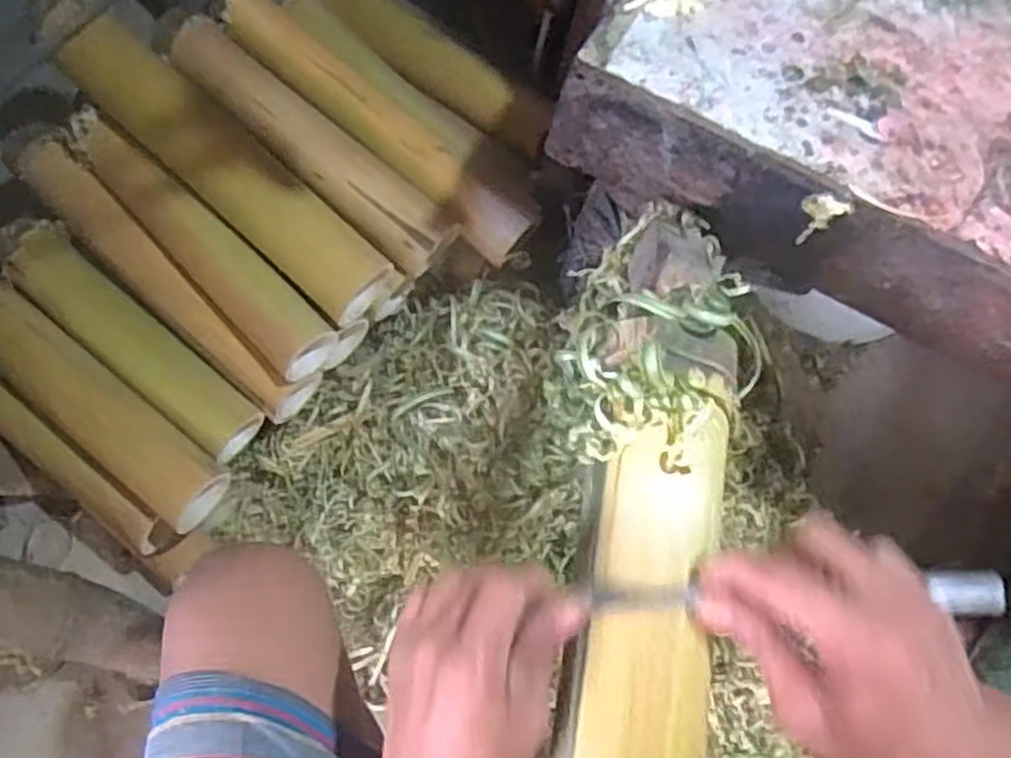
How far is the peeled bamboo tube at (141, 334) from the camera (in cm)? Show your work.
Edge pixels: (11, 232), (244, 447)
True span ≈ 33.2 cm
Span in pixels = √((244 - 11)² + (447 - 232)²) = 317 px
Focal length ≈ 770 px
Distance from the camera = focal length × true span / span in pixels = 770 × 33.2 / 317 = 80.6 cm
